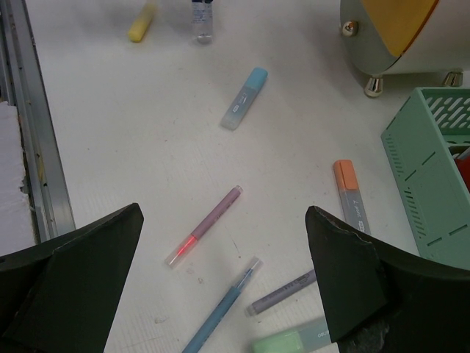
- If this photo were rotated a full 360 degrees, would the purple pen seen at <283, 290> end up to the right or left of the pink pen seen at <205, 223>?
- Right
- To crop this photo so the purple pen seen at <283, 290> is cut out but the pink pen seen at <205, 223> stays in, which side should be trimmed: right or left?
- Right
